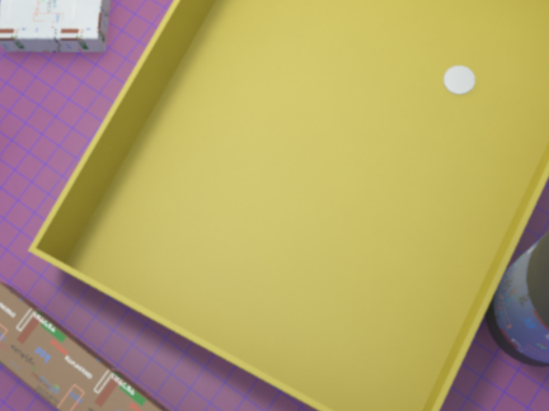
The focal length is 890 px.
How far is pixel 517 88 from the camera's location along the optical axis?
714 mm

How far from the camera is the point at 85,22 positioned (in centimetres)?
72.4

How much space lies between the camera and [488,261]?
0.683m

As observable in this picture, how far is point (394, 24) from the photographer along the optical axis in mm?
733

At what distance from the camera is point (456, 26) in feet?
2.393

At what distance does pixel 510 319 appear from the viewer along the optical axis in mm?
594

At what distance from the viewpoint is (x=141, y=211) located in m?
0.709

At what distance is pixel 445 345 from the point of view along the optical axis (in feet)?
2.199

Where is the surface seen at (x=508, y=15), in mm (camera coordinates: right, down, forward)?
(188, -153, 728)

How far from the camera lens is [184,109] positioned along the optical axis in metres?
0.727
